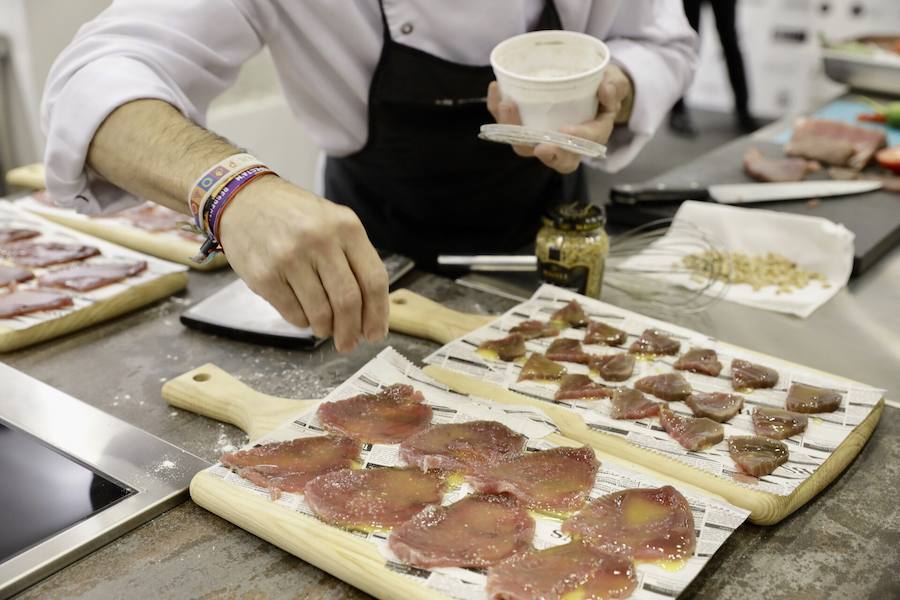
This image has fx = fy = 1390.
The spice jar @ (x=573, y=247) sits 138 centimetres from the camera.
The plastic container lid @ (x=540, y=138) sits 128 centimetres from the camera.
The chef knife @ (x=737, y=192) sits 163 centimetres from the camera.
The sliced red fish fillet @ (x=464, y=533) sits 105 centimetres from the camera.
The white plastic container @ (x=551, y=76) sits 127 centimetres from the camera.
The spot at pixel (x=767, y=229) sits 154 centimetres from the camera.
